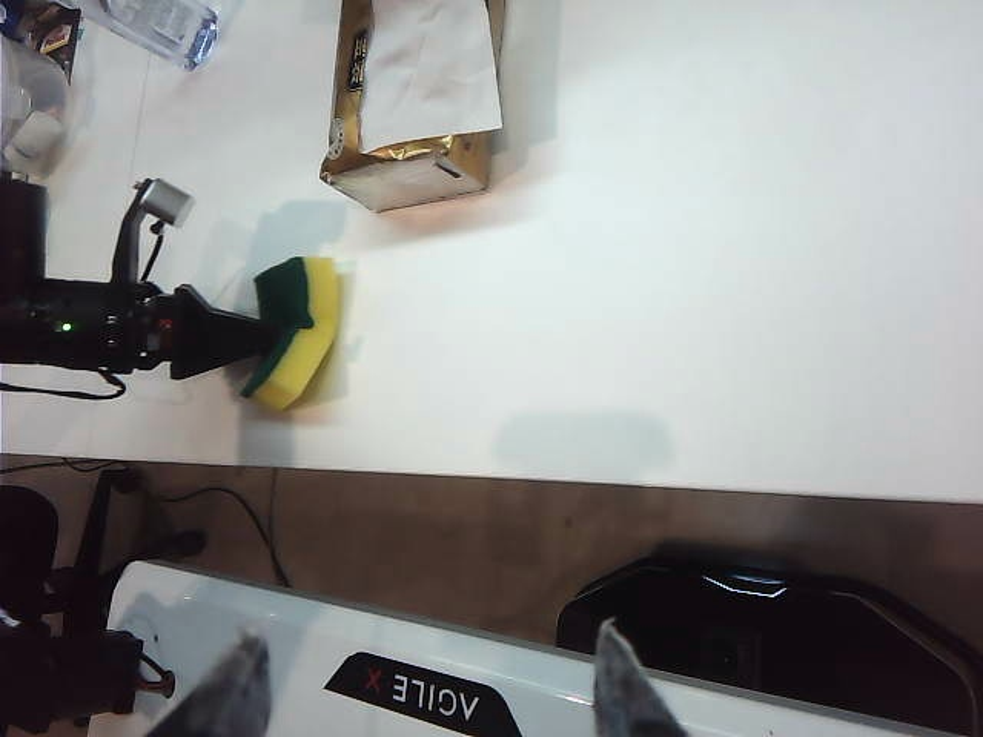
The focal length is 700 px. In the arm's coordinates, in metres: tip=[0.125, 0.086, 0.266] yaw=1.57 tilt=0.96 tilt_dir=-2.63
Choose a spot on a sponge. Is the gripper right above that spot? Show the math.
Sponge: pixel (295, 290)
Spot straight below the gripper: (949, 561)
Gap right in the image ≈ -0.324 m
Gap up in the image ≈ 0.182 m
Image right, in the arm's axes = (cos(yaw), sin(yaw)) = (cos(1.57), sin(1.57)) = (0.001, 1.000)
Image up, in the arm's axes = (-sin(yaw), cos(yaw)) = (-1.000, 0.001)
Move = gap right · image right + gap up · image up = -0.324 · (0.001, 1.000) + 0.182 · (-1.000, 0.001) = (-0.182, -0.324) m
Goal = tip + move = (0.125, 0.086) + (-0.182, -0.324) = (-0.057, -0.238) m
Length of the move = √((-0.182)² + (-0.324)²) = 0.372 m
Lined up (within 0.02 m)? 0.372 ≥ 0.02, so no
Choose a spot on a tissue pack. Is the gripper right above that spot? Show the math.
Tissue pack: pixel (438, 168)
Spot straight below the gripper: (949, 561)
Gap right in the image ≈ -0.180 m
Gap up in the image ≈ 0.224 m
Image right, in the arm's axes = (cos(yaw), sin(yaw)) = (cos(1.57), sin(1.57)) = (0.001, 1.000)
Image up, in the arm's axes = (-sin(yaw), cos(yaw)) = (-1.000, 0.001)
Move = gap right · image right + gap up · image up = -0.180 · (0.001, 1.000) + 0.224 · (-1.000, 0.001) = (-0.224, -0.180) m
Goal = tip + move = (0.125, 0.086) + (-0.224, -0.180) = (-0.099, -0.094) m
Length of the move = √((-0.224)² + (-0.180)²) = 0.287 m
Lined up (within 0.02 m)? 0.287 ≥ 0.02, so no
